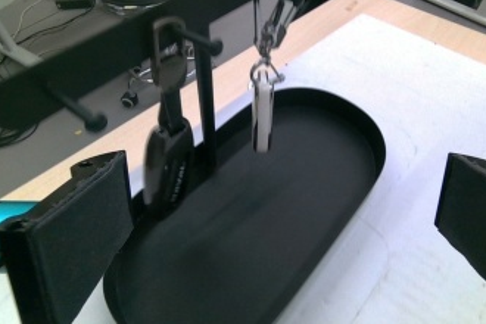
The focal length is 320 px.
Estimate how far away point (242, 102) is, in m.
0.396
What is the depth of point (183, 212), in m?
0.299
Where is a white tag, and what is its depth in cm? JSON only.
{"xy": [261, 115], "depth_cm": 25.4}
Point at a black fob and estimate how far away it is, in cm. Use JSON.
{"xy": [167, 165], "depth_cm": 22.3}
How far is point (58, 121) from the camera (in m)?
1.245
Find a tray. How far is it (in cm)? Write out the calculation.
Pixel: (293, 214)
Opposite edges: (198, 184), (310, 273)
Apparent size = sqrt((310 - 198)^2 + (273 - 184)^2) = 143 px
Physical size ≈ 13.3 cm
Distance from the camera = focal length * physical size / apparent size = 320 * 13.3 / 143 = 29.8 cm
